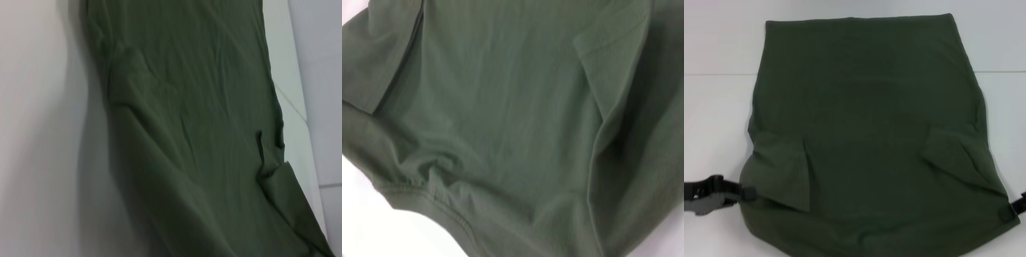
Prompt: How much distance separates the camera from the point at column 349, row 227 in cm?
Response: About 43.7 cm.

